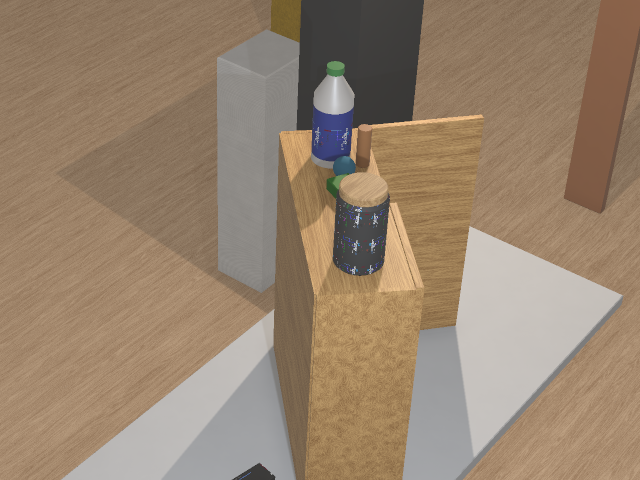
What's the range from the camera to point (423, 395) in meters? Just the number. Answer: 2.62
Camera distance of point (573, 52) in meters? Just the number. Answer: 5.55
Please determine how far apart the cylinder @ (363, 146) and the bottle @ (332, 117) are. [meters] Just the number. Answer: 0.08
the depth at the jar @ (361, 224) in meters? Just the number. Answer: 2.02
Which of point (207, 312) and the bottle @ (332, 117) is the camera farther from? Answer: point (207, 312)
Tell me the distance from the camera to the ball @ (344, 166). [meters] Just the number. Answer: 2.27
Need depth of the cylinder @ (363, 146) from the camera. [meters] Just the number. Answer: 2.30
